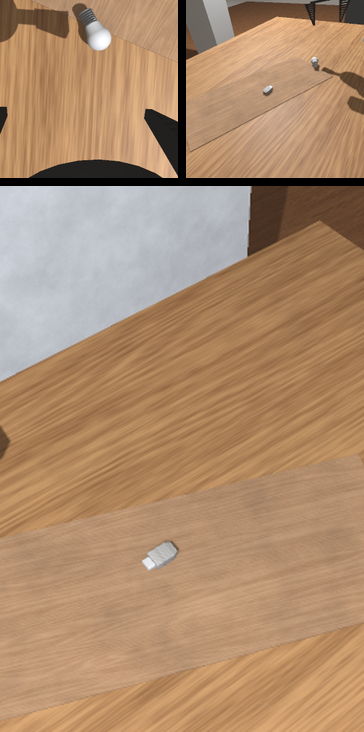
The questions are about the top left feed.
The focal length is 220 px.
Which one's further back, the spot at pixel (x=74, y=116) or the bulb near (x=95, y=31)?
Answer:
spot at pixel (x=74, y=116)
How far into the scene is the spot at pixel (x=57, y=92), counting from the camera in centimetres? Just the number.
Answer:
28.2
What distance is the spot at pixel (x=46, y=149) from the camera at in centimetres? Just the number.
Answer:
28.9
Tell me how far into the scene the spot at pixel (x=62, y=20) sits, measured from the camera. Measure in centimetres. Just the number.
Answer:
27.4
What's the z-distance of the spot at pixel (x=0, y=14) from the camera in centimetres? Just the number.
Answer:
27.8
what is distance between the spot at pixel (x=23, y=41) and the bulb near (x=95, y=31)
Measure in centimetres. Just the number.
Answer:
9.6
How far back from the lens is the spot at pixel (x=51, y=42) in centimetres? Just the number.
Answer:
27.7
The spot at pixel (x=23, y=41) is how far from the camera in centimetres? Just the number.
Answer:
27.9
